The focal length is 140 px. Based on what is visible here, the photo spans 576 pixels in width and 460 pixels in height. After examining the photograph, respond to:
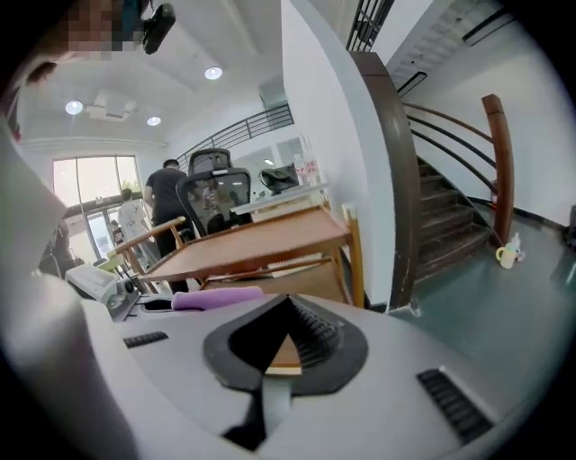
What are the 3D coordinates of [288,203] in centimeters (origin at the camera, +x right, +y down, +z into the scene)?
(-0.6, -9.2, 45.8)

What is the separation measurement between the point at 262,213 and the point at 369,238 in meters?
0.454

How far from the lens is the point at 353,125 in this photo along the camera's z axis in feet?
1.242

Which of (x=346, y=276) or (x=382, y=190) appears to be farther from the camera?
(x=346, y=276)

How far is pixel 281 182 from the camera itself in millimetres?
958

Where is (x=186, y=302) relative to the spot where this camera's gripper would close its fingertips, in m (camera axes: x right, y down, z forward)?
(-0.121, 0.037, 0.026)

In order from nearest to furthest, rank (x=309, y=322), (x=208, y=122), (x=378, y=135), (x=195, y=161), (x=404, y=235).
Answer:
(x=309, y=322) → (x=378, y=135) → (x=404, y=235) → (x=195, y=161) → (x=208, y=122)

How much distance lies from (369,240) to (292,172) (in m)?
0.816

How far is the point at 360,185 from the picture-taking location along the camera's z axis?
1.621 ft

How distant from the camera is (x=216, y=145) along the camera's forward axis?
145.22 inches

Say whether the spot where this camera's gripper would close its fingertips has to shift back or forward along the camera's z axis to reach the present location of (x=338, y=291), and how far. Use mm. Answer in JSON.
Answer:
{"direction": "forward", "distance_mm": 255}

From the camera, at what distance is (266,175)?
36.86 inches

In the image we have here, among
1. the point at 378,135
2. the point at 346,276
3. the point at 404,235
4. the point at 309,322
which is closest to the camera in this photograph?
the point at 309,322

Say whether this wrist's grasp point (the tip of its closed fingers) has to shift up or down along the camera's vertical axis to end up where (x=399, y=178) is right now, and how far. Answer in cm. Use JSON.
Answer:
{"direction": "up", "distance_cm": 24.3}

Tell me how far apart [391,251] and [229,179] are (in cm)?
92.4

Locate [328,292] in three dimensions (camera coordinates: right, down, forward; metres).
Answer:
(0.114, 0.183, 0.370)

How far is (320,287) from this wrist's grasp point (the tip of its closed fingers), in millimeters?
335

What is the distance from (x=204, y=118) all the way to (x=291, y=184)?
511.9 centimetres

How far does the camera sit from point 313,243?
0.212 meters

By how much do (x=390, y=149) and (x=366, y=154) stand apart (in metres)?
0.093

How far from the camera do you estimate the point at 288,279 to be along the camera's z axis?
1.592ft

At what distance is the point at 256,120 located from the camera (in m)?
3.385

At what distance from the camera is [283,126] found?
3.327m

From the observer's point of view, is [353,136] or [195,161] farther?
[195,161]

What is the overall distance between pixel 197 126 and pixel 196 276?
5761mm

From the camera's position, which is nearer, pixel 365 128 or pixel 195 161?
pixel 365 128

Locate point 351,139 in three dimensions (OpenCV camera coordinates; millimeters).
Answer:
(234, -347, 436)
